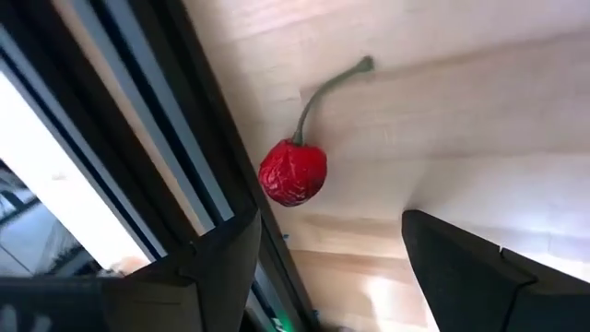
How much lateral travel brings the tool tip in line with the bright red cherry at [293, 172]? Answer in mm.

Left: 11 millimetres.

Work out how far the bright red cherry at [293, 172] is from the camera's viewpoint. Answer in mm.

~97 millimetres.

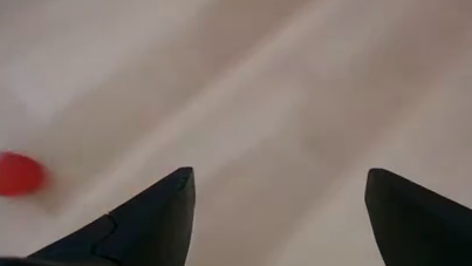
How much lateral travel brings the tool tip in line with the loose red fruit at [15, 174]? Answer in mm.

Left: 120 millimetres.

Work out how far the loose red fruit at [15, 174] is from the camera's viewpoint. Answer in mm.

~188 millimetres.

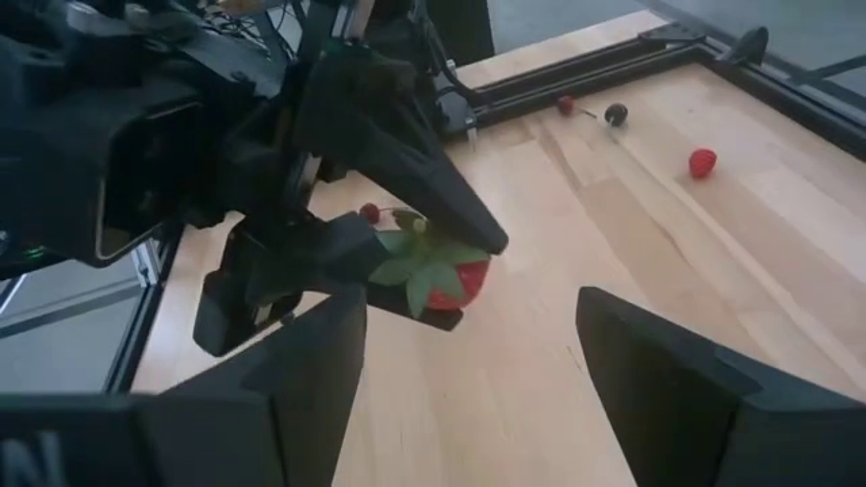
How much lateral travel brings the tool tip in line with the leafy cap at [422, 264]? Answer in mm.

Left: 14 millimetres.

Work out how far the leafy cap at [422, 264] is from the camera's viewpoint. Answer in mm.

~160 millimetres.

